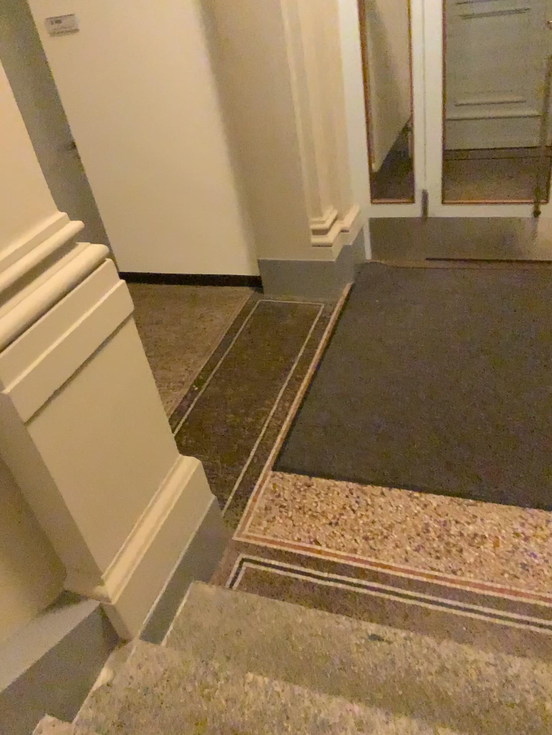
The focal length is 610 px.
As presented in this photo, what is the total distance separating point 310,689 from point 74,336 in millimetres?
1249

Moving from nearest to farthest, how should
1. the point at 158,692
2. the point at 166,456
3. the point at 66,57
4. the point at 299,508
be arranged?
1. the point at 158,692
2. the point at 166,456
3. the point at 299,508
4. the point at 66,57

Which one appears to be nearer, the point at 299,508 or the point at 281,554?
the point at 281,554

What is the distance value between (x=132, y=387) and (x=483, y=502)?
152 centimetres

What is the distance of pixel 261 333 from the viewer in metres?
3.84

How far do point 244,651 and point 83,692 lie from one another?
1.65 feet

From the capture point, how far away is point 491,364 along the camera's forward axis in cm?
321

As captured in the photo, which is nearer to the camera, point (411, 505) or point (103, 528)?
point (103, 528)

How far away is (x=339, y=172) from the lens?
12.7 feet

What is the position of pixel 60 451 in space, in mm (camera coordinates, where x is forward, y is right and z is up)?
(1623, -569, -242)

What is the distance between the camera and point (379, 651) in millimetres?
1957

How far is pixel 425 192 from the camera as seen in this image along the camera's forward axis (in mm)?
3953

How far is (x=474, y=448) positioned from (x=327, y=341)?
3.85 feet

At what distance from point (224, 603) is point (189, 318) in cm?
227

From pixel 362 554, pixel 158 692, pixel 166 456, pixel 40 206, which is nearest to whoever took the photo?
pixel 40 206

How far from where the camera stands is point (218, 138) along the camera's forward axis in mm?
3740

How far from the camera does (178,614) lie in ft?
6.99

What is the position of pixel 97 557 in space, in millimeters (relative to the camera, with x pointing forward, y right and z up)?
(1851, -535, -598)

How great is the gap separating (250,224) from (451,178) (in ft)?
5.04

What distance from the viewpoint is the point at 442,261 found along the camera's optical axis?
4.14 metres

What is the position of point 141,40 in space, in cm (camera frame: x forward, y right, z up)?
(352, -77, 184)

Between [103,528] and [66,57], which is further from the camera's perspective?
[66,57]

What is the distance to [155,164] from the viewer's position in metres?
3.99
